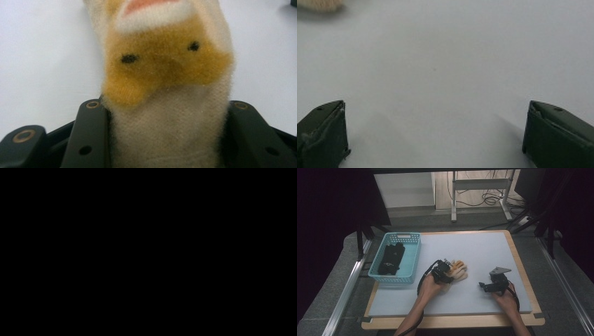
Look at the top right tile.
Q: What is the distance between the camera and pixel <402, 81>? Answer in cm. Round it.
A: about 12 centimeters
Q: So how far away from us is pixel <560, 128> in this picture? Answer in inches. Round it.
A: about 3 inches
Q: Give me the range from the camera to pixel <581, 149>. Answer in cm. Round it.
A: about 7 centimeters
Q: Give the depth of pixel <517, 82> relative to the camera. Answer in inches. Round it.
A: about 5 inches
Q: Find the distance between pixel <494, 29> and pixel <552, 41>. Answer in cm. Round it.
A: about 3 centimeters
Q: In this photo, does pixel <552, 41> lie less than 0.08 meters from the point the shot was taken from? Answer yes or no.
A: no
